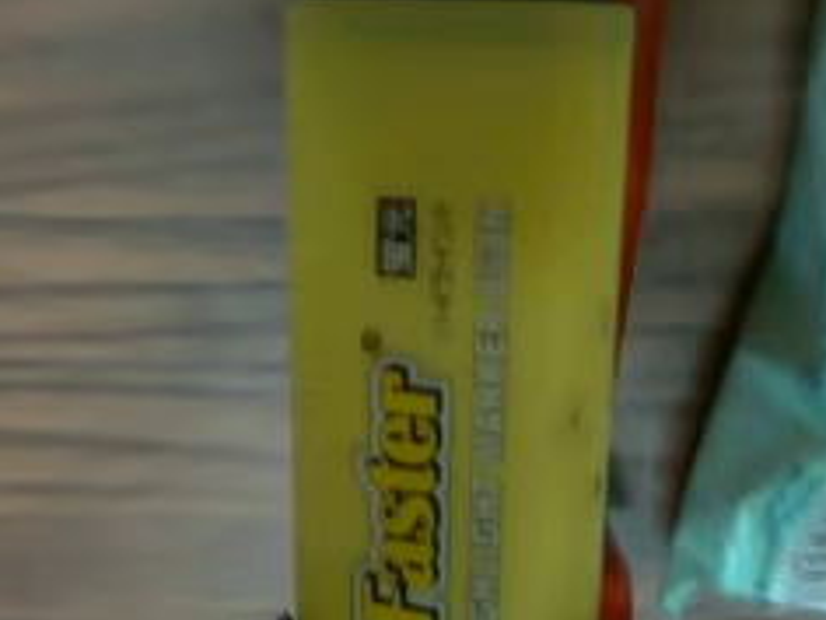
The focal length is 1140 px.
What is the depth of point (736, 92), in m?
0.12
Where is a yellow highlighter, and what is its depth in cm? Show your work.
Location: (460, 40)
Opposite edges: (295, 395), (610, 395)
Span in the image = 610 - 295 = 315 px
Real span ≈ 2.2 cm
Distance = focal length · real span / span in the image = 1140 · 2.2 / 315 = 8.0 cm
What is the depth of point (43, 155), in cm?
13.3
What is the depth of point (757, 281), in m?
0.14
